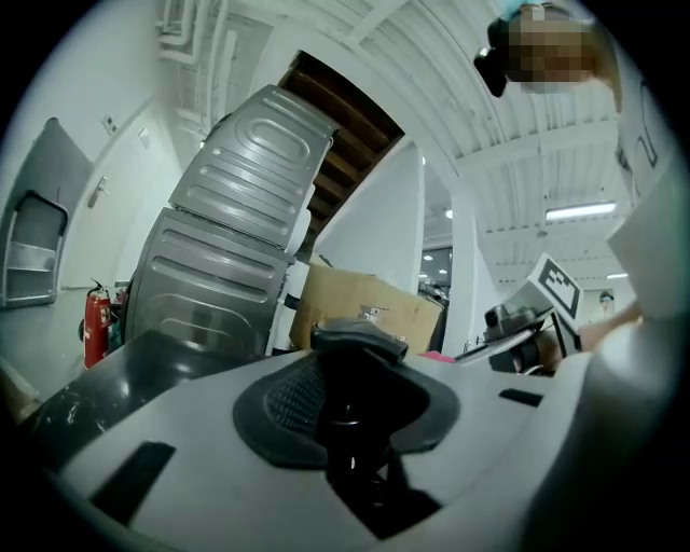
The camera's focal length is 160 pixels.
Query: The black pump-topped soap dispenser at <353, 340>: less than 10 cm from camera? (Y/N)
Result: Y
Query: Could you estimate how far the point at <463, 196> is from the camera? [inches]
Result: Roughly 66 in.
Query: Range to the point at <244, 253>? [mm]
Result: 515 mm from the camera.
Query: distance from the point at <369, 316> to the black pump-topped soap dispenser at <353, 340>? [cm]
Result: It comes to 38 cm.
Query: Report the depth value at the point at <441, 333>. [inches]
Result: Depth: 61 in.
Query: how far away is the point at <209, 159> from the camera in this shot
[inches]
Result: Close to 17 in.
